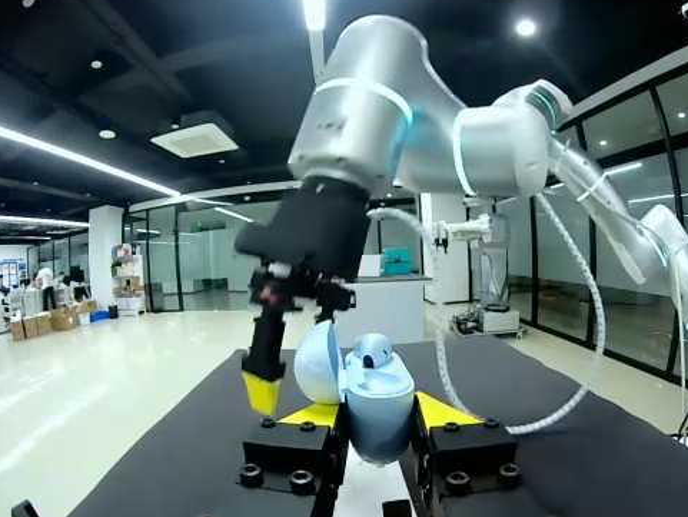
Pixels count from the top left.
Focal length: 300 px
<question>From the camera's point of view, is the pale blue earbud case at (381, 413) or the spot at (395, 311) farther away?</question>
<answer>The spot at (395, 311).</answer>
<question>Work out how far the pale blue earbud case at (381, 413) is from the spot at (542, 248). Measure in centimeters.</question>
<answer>Approx. 374.0 cm.</answer>
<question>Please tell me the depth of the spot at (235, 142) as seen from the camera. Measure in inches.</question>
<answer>Approx. 145.3 in.</answer>
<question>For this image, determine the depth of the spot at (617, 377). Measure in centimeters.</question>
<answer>Approx. 135.3 cm.</answer>
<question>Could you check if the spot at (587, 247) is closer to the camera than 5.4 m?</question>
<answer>Yes.</answer>
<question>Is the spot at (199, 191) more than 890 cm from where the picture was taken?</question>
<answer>No.</answer>
